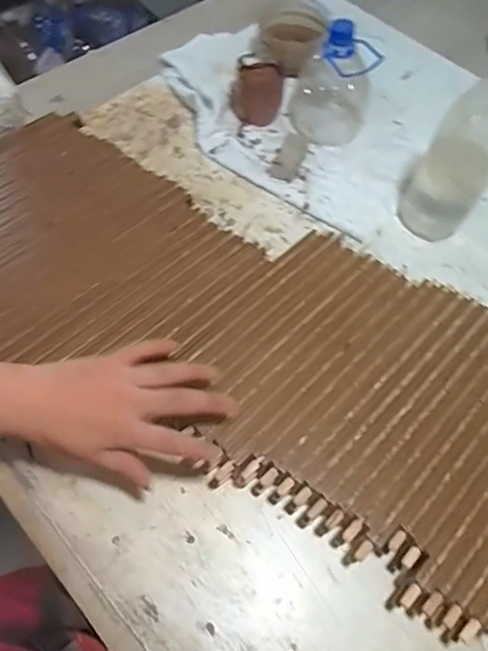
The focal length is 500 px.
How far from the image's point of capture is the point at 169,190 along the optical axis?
56.0cm

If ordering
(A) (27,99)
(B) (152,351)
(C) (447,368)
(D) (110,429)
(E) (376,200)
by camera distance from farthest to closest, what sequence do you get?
(A) (27,99) > (E) (376,200) > (C) (447,368) > (B) (152,351) > (D) (110,429)

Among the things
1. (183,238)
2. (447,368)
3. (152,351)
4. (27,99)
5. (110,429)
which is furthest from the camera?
(27,99)

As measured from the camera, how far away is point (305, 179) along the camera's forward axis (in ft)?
2.126

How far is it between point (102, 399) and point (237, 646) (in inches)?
8.66

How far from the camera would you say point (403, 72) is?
77.7 cm

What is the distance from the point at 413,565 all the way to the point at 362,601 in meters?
0.058

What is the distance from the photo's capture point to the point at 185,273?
50.8cm

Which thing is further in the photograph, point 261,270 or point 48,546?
point 261,270

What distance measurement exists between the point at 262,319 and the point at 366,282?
11.8 cm

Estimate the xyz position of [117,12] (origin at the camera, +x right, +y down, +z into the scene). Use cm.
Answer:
(-39.2, -97.6, 156.7)

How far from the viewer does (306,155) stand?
66.4 cm

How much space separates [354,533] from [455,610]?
8.9cm

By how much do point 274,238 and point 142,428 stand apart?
0.998ft

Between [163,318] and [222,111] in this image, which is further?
[222,111]

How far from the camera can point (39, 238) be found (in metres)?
0.518

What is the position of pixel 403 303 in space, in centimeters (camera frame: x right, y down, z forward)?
(16.0, -2.2, 50.7)

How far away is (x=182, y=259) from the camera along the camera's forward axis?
1.696 feet

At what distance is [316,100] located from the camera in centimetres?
69.0

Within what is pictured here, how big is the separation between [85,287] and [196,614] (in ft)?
1.011

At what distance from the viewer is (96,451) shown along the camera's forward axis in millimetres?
386

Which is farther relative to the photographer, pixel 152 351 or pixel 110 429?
pixel 152 351

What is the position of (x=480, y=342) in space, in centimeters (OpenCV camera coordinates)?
(23.0, 1.7, 49.0)
